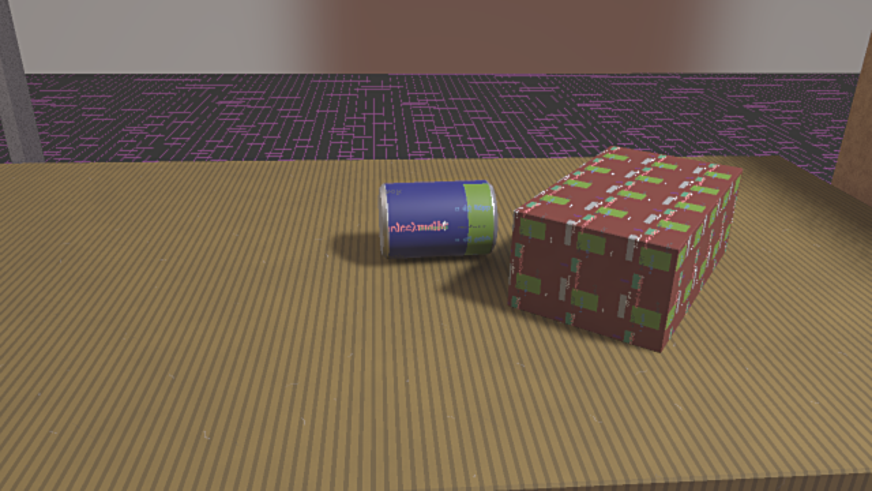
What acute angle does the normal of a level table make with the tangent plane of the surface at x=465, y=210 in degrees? 34
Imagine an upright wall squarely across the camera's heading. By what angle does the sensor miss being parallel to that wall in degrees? 24
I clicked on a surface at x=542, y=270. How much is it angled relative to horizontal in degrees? 90
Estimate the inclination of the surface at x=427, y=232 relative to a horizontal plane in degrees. 87
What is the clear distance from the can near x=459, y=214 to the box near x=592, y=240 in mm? 48
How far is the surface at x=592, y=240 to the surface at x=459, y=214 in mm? 153
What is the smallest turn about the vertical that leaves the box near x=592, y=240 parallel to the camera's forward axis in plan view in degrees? 32
